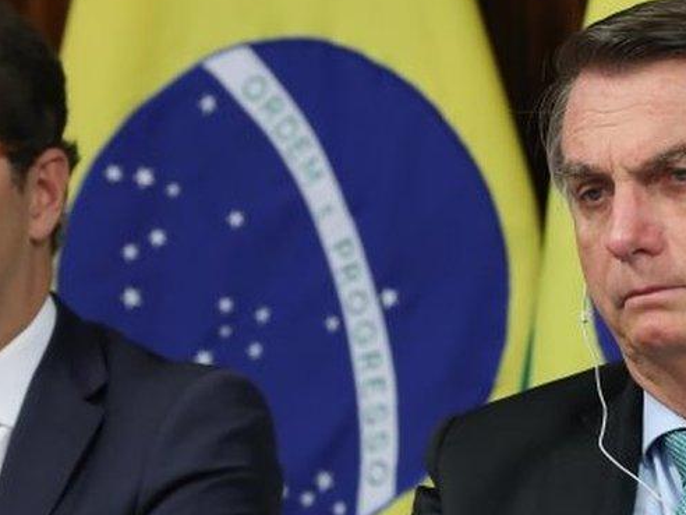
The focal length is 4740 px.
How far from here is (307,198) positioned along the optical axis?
7.59 meters

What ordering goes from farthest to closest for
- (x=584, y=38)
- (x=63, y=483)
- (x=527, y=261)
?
(x=527, y=261) → (x=63, y=483) → (x=584, y=38)

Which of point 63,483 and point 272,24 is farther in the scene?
point 272,24

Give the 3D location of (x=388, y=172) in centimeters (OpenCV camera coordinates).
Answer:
(7, -13, 748)

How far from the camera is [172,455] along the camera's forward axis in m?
5.86

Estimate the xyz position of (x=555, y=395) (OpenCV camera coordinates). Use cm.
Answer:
(24, 15, 529)

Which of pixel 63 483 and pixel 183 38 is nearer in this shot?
pixel 63 483

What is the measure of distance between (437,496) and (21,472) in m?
0.87

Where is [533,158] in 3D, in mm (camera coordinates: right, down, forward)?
(305, -159, 7600)

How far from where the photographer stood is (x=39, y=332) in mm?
6228

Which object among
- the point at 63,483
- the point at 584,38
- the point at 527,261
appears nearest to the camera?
the point at 584,38

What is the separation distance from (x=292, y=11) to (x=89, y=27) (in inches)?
13.1

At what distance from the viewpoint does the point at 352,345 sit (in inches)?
296

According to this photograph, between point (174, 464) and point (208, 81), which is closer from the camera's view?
point (174, 464)

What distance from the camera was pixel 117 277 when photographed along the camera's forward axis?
302 inches

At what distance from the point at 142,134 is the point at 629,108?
2.99 m

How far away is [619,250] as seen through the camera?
4665 millimetres

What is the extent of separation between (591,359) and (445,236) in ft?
1.93

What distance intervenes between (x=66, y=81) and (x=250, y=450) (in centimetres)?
142

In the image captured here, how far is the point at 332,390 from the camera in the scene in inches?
298

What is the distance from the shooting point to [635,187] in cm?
472

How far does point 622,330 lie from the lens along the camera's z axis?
4763 mm

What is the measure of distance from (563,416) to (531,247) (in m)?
2.18
